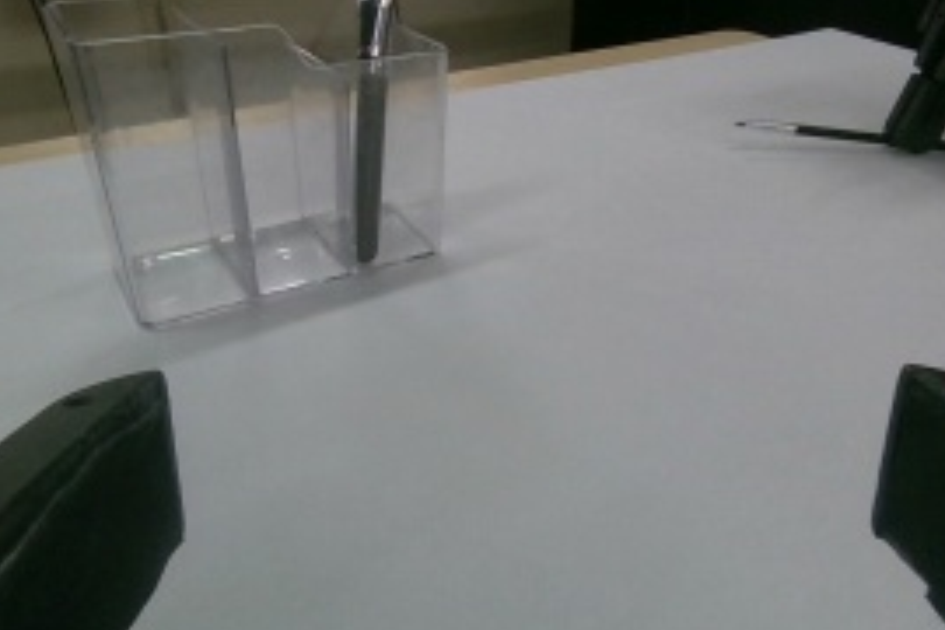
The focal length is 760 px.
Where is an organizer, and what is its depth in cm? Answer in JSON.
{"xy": [222, 99], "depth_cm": 24.1}
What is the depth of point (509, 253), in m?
0.33
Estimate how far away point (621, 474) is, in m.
0.22
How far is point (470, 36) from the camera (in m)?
1.78
